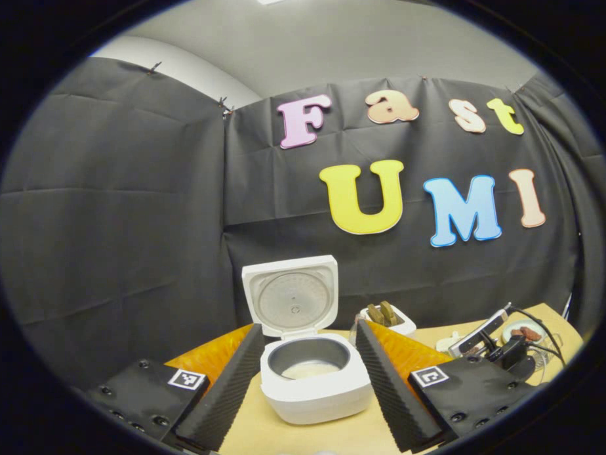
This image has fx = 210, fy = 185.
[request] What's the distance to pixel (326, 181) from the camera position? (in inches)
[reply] 34.9 in
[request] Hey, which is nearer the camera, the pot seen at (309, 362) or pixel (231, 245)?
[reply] The pot seen at (309, 362)
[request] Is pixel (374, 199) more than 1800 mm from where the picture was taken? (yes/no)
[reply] No
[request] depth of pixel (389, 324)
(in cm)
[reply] 54.7 cm
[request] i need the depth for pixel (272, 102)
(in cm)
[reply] 100.1 cm
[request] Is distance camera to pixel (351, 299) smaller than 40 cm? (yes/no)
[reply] No
